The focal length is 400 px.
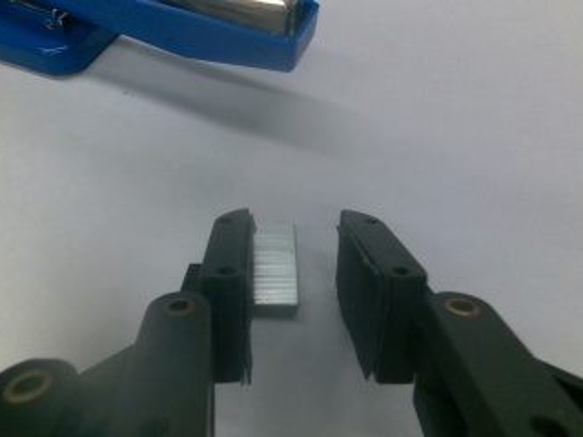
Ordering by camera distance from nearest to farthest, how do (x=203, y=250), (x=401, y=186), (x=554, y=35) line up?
(x=203, y=250) < (x=401, y=186) < (x=554, y=35)

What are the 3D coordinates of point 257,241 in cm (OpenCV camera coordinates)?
(-0.8, 0.5, 9.5)

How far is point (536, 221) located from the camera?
13.5cm

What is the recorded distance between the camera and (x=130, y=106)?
0.14 m

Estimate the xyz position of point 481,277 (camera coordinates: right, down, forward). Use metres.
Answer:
(0.056, 0.018, 0.122)

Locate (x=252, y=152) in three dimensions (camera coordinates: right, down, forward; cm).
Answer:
(-1.4, -2.3, 13.6)

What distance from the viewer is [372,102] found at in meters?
0.15

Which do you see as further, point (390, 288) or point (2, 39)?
point (2, 39)

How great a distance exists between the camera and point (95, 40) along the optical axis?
0.481ft

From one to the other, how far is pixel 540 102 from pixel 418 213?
82 millimetres

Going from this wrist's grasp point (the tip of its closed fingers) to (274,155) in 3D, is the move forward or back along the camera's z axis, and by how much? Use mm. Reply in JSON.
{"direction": "forward", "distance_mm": 24}

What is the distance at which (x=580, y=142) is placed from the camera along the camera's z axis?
0.513ft

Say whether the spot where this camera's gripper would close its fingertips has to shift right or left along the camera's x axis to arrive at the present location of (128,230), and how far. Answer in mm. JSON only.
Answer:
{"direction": "left", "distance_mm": 49}

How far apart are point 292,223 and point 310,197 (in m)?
0.01

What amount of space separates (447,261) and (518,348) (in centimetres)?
6.6

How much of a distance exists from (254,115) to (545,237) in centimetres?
10.5

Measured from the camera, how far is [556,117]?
0.16 m

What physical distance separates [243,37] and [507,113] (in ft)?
0.35

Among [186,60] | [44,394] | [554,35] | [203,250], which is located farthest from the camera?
[554,35]

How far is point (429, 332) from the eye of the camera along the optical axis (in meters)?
0.07

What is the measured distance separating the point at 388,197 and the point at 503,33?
116 millimetres

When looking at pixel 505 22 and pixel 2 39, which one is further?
pixel 505 22

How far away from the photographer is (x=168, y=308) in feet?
0.22

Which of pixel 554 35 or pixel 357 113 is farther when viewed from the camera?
pixel 554 35

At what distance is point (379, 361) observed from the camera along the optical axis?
7.4 centimetres

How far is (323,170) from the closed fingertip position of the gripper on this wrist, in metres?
0.03

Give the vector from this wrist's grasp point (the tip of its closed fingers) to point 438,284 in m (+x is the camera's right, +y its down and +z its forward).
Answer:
(0.043, 0.013, 0.006)
